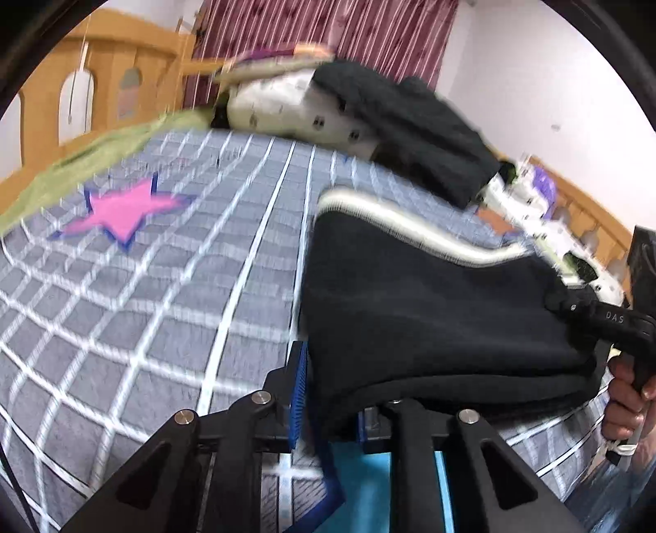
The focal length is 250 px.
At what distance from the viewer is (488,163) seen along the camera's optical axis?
1.614 ft

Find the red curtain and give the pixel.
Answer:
[320,37]

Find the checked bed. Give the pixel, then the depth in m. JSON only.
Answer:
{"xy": [143, 308], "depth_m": 0.128}

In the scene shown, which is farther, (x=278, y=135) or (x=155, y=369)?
(x=278, y=135)

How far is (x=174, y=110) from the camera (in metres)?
0.695

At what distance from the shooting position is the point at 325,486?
0.085 meters

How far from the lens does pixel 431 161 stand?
461 mm

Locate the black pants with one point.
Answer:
[431, 311]

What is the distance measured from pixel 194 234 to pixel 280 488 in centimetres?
20.3

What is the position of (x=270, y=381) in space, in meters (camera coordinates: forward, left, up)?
(0.088, 0.020, -0.036)

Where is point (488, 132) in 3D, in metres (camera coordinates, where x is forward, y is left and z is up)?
(1.458, -1.359, 1.246)

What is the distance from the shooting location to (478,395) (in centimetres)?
8.4

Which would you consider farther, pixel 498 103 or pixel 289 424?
pixel 498 103

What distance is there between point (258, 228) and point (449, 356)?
0.197 metres

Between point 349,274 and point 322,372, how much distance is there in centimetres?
8.5

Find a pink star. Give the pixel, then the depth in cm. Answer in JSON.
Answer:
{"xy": [122, 209], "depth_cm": 20.2}

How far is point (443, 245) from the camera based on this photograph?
0.857 feet

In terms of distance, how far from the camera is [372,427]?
0.226ft

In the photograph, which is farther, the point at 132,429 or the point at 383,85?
the point at 383,85

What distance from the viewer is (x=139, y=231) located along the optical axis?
18.3cm

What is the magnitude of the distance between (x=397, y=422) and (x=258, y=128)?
665 mm
